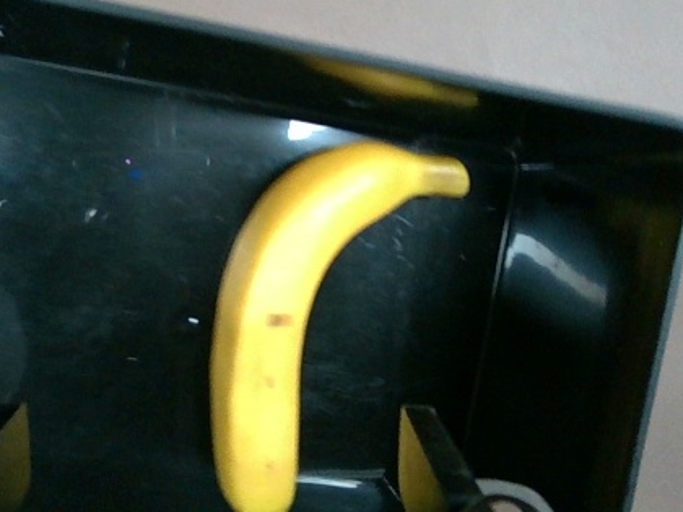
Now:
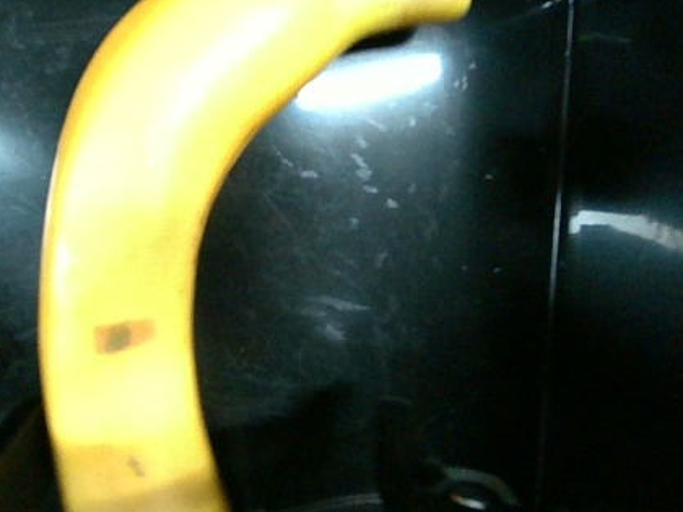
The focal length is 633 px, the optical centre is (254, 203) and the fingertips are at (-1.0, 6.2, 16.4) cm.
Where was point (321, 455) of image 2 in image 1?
[354, 395]
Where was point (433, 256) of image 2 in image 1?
[428, 295]
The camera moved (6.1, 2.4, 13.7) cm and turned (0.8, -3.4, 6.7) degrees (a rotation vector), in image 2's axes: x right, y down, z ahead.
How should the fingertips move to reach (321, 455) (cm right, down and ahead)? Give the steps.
In image 1: (354, 395)
Lens distortion: small
Corrected for the turn = (354, 395) rotated by (-0.8, 3.4, -6.7) degrees = (416, 392)
Parallax in x = 416 − 321 = 95 px
Pixels from centre = 416 − 254 = 162 px
Depth = (focal length × move right − pixels from centre × move ahead) / parallax = (633 × 6.1 − 162 × 13.7) / 95 = (3861.3 − 2219.4) / 95 = 1641.9 / 95 = 17.3 cm
Right of the camera = (x − centre x) × depth / focal length = (321 − 254) × 17.3 / 633 = 1.8 cm
Down from the camera = (y − centre y) × depth / focal length = (455 − 203) × 17.3 / 633 = 6.9 cm
From the fingertips = (right, down, depth) − fingertips = (1.8, 6.9, 17.3) − (-1.0, 6.2, 16.4) = (2.8, 0.7, 0.9) cm
Between the fingers? maybe
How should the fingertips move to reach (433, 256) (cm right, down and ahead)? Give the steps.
In image 1: (428, 295)
Lens distortion: small
Corrected for the turn = (428, 295) rotated by (-0.8, 3.4, -6.7) degrees = (480, 282)
Parallax in x = 480 − 433 = 47 px
Pixels from centre = 480 − 254 = 226 px
Depth = (focal length × move right − pixels from centre × move ahead) / parallax = (633 × 6.1 − 226 × 13.7) / 47 = (3861.3 − 3096.2) / 47 = 765.1 / 47 = 16.3 cm
Right of the camera = (x − centre x) × depth / focal length = (433 − 254) × 16.3 / 633 = 4.6 cm
Down from the camera = (y − centre y) × depth / focal length = (256 − 203) × 16.3 / 633 = 1.4 cm
From the fingertips = (right, down, depth) − fingertips = (4.6, 1.4, 16.3) − (-1.0, 6.2, 16.4) = (5.6, -4.8, -0.1) cm
Between the fingers? no
